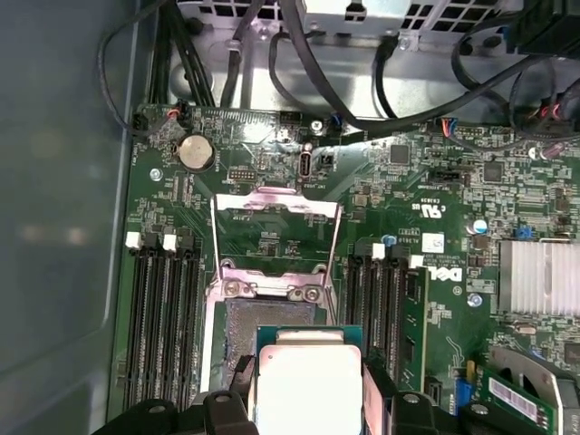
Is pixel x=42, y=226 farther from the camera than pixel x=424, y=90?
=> no
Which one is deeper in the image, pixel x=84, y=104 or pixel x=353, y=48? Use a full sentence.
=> When pixel x=353, y=48 and pixel x=84, y=104 are compared by camera distance, the farther is pixel x=353, y=48.
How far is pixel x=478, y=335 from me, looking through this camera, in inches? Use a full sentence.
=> The estimated depth of pixel x=478, y=335 from the camera is 8.4 inches.
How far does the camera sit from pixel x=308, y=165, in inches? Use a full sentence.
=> Relative to the camera, pixel x=308, y=165 sits at a depth of 8.3 inches.
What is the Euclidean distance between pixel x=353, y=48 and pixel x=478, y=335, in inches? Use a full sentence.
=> The estimated distance from pixel x=478, y=335 to pixel x=353, y=48 is 7.8 inches.
